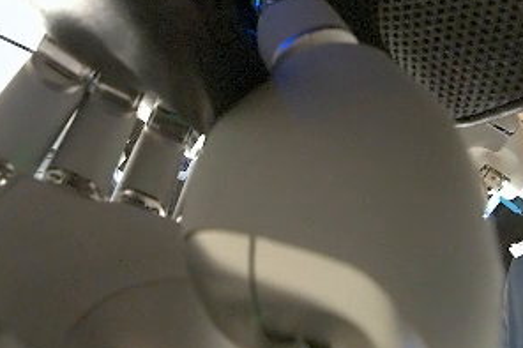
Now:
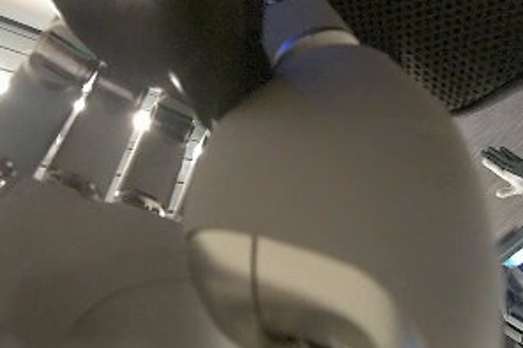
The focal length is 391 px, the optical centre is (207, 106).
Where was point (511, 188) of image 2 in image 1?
hidden
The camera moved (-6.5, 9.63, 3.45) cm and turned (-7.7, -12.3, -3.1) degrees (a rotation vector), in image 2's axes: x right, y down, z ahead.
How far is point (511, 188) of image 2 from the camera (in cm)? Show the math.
Match in image 1: hidden, so can't triangulate
Estimated depth ~ 161.9 cm
